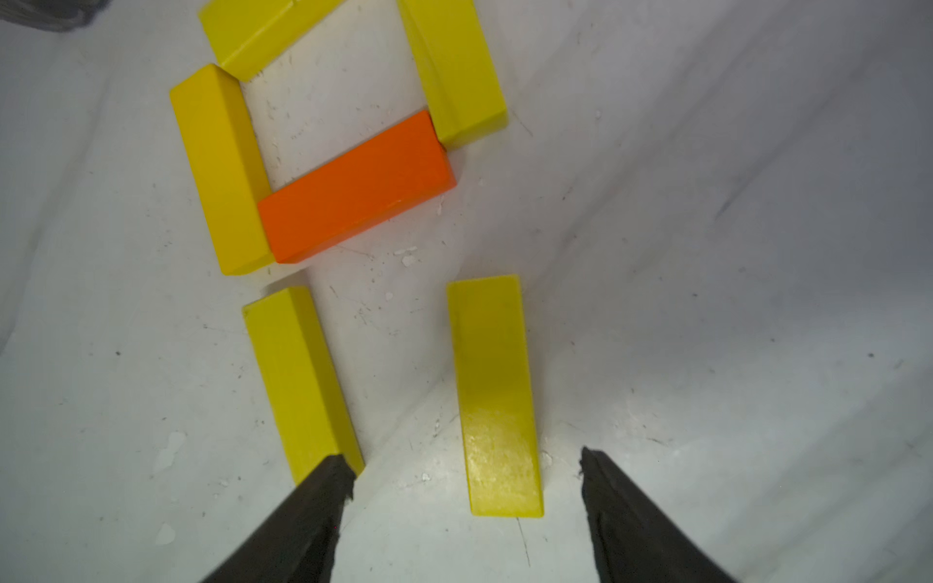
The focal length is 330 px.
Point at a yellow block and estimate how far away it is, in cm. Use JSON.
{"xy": [484, 302], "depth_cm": 12.7}
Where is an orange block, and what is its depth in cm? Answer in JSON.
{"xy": [396, 171], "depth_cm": 13.5}
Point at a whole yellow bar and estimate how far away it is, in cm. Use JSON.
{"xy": [250, 29], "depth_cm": 14.9}
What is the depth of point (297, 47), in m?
0.159
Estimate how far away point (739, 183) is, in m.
0.119
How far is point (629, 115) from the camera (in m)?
0.126
